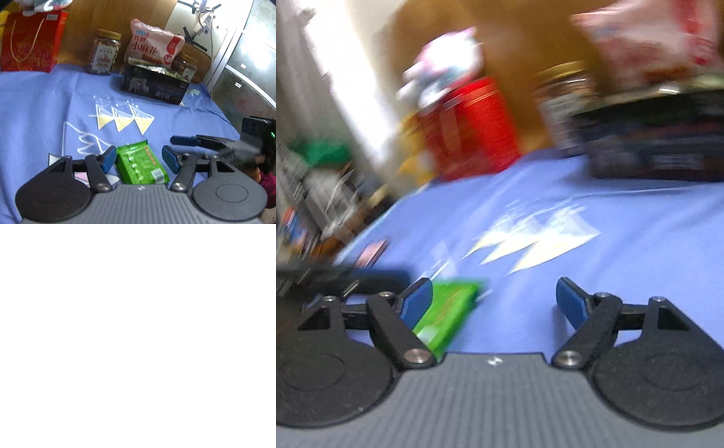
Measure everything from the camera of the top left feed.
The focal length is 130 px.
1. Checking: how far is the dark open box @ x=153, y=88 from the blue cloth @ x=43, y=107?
Looks like 288mm.
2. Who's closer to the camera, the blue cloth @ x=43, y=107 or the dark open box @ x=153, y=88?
Going with the blue cloth.
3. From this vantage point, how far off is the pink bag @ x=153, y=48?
The pink bag @ x=153, y=48 sits about 421mm away.
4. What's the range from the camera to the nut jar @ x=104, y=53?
The depth is 357mm.
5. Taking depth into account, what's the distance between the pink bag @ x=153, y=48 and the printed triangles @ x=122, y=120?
That's roughly 324mm.
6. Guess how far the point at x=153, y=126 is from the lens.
Depth: 270mm.
